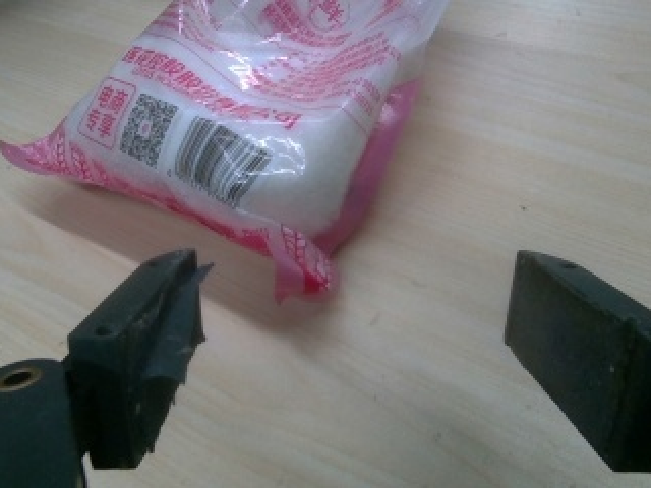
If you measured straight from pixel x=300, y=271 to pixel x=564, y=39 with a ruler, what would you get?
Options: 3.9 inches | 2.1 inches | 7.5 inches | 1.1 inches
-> 7.5 inches
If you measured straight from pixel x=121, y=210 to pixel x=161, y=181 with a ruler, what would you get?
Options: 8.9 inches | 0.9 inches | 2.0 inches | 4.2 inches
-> 2.0 inches
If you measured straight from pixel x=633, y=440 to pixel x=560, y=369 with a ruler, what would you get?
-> 0.6 inches
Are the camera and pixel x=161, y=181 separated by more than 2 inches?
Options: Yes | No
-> Yes
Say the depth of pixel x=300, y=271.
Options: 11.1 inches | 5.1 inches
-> 5.1 inches
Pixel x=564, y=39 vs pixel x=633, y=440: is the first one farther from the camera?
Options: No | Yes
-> Yes
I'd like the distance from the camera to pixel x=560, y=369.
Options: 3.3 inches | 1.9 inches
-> 3.3 inches
